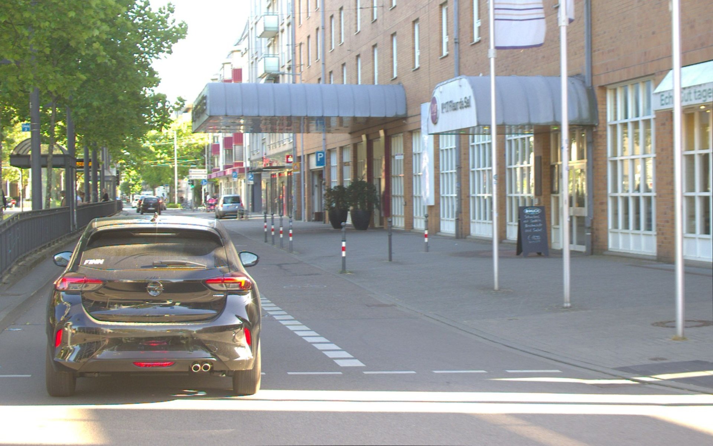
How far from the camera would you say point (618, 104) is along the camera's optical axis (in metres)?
28.4

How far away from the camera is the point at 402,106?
47615 millimetres

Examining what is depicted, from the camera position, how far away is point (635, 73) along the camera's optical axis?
26.9 m

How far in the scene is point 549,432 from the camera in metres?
8.76

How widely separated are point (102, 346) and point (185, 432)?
107cm

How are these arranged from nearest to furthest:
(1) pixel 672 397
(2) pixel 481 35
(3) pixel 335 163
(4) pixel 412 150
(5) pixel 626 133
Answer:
(1) pixel 672 397 < (5) pixel 626 133 < (2) pixel 481 35 < (4) pixel 412 150 < (3) pixel 335 163

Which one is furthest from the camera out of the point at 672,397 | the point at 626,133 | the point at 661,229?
the point at 626,133

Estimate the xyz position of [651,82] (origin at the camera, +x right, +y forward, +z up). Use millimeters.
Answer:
(6201, 26502, 2818)

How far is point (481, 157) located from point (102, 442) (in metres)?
32.3

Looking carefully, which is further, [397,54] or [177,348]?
[397,54]

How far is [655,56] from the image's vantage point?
84.9 ft

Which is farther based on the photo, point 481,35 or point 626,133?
point 481,35

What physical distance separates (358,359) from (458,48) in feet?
102

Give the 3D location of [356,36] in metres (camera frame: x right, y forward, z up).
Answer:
(0.12, 62.43, 8.87)

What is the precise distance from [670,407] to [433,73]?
35854mm

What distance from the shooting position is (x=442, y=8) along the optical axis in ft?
144

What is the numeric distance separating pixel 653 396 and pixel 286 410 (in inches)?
127

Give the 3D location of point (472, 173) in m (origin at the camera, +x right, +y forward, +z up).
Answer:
(3.75, 40.10, 1.41)

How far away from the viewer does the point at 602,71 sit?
28679 mm

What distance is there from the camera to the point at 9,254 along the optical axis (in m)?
20.5

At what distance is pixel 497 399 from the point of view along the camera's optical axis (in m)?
10.2

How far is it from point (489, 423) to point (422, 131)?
128ft

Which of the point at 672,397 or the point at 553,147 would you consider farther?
the point at 553,147
